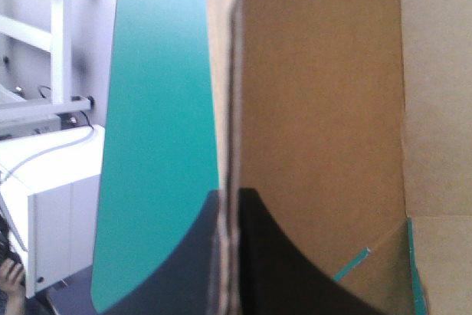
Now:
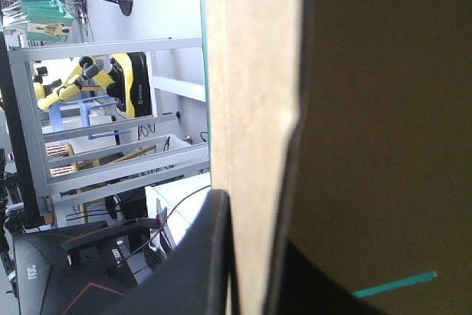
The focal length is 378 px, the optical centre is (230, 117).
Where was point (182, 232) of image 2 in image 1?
[22, 201]
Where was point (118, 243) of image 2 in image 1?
out of view
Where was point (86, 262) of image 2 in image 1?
out of view
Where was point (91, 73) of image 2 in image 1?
out of view
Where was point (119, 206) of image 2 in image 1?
out of view
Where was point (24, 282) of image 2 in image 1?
out of view
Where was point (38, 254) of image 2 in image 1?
out of view
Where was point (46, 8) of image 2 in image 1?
out of view
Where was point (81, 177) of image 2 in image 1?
out of view
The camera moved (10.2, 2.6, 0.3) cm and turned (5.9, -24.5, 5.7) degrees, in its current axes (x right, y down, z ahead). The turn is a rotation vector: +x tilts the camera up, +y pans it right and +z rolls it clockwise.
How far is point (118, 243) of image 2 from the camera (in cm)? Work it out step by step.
In image 1: out of view, so can't triangulate
Depth by eye ≈ 157.3 cm
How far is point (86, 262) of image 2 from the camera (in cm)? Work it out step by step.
In image 1: out of view, so can't triangulate
Depth by eye ≈ 141.8 cm
